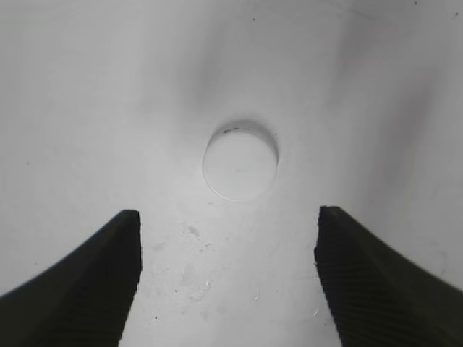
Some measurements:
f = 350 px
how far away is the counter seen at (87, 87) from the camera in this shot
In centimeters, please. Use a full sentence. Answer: The counter seen at (87, 87) sits 19.0 cm from the camera.
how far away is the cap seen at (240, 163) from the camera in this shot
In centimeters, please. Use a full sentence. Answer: The cap seen at (240, 163) sits 19.6 cm from the camera.
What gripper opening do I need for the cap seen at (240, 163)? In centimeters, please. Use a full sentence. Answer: The cap seen at (240, 163) is roughly 4.2 cm across.
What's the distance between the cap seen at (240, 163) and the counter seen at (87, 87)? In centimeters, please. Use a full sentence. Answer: The vector from the cap seen at (240, 163) to the counter seen at (87, 87) has a length of 9.1 cm.
